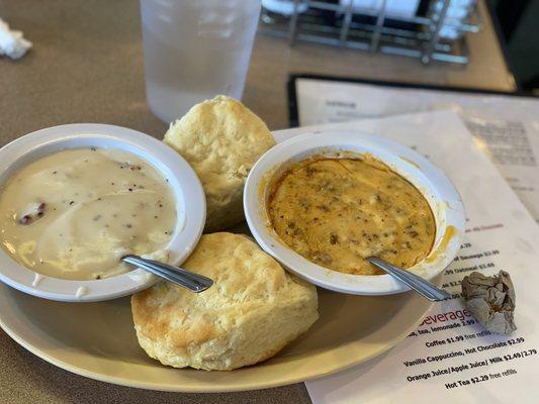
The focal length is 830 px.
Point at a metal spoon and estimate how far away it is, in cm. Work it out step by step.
Pixel: (171, 273)
Endpoints: (122, 257), (209, 286)
Apparent size = √((209 − 122)² + (286 − 257)²) = 92 px
True size ≈ 4.6 cm
Distance from the camera = focal length × true size ÷ apparent size = 830 × 4.6 ÷ 92 = 41.5 cm
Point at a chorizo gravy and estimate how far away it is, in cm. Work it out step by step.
Pixel: (350, 213)
Endpoints: (269, 195), (435, 233)
Apparent size = √((435 − 269)² + (233 − 195)²) = 170 px
True size ≈ 9.8 cm
Distance from the camera = focal length × true size ÷ apparent size = 830 × 9.8 ÷ 170 = 47.8 cm
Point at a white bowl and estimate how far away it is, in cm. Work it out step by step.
Pixel: (395, 162)
Endpoints: (246, 190), (464, 222)
Apparent size = √((464 − 246)² + (222 − 190)²) = 220 px
True size ≈ 12.6 cm
Distance from the camera = focal length × true size ÷ apparent size = 830 × 12.6 ÷ 220 = 47.5 cm
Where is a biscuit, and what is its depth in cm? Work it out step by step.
Pixel: (225, 309)
Endpoints: (136, 329), (313, 287)
Apparent size = √((313 − 136)² + (329 − 287)²) = 182 px
True size ≈ 9.2 cm
Distance from the camera = focal length × true size ÷ apparent size = 830 × 9.2 ÷ 182 = 42.0 cm
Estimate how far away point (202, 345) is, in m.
0.41
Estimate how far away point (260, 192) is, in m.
0.46
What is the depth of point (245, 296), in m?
0.42
